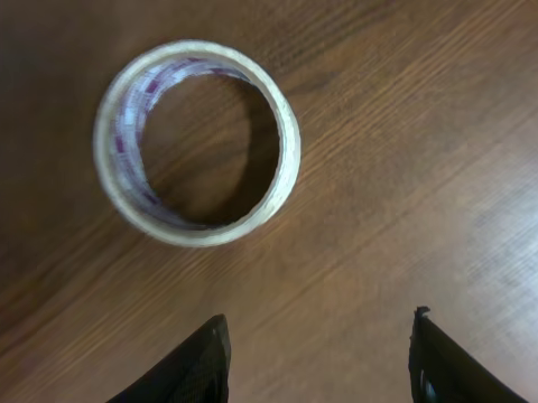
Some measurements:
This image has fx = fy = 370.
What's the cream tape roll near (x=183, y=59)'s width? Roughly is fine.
9cm
